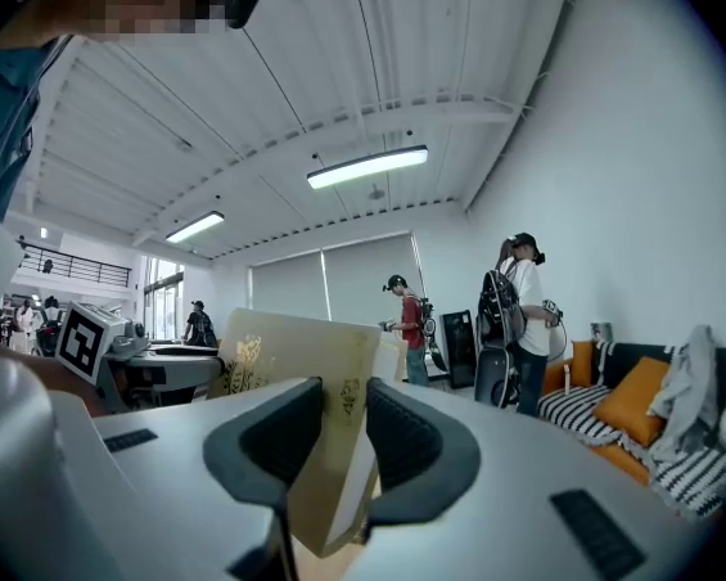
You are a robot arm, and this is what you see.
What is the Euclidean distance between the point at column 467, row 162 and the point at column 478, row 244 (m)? ~1.43 m.
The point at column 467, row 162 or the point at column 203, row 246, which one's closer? The point at column 467, row 162.
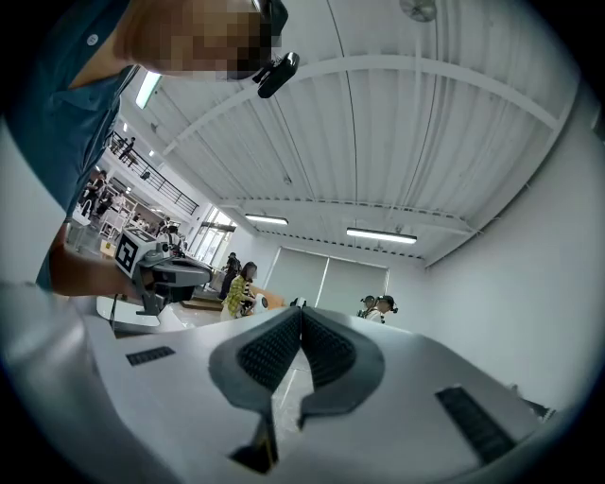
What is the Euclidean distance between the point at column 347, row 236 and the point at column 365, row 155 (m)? ~2.26 m.
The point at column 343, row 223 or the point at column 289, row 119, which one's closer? The point at column 289, row 119.
